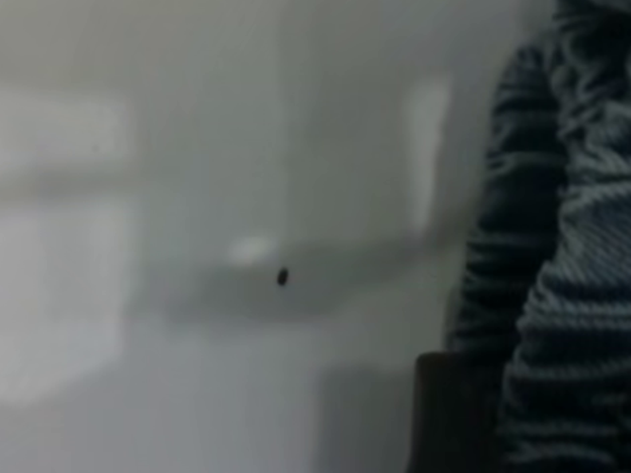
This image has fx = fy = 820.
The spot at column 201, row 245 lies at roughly 135 mm from the camera.
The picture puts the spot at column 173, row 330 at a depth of 134 mm.
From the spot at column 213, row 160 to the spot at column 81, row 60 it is 26 mm.
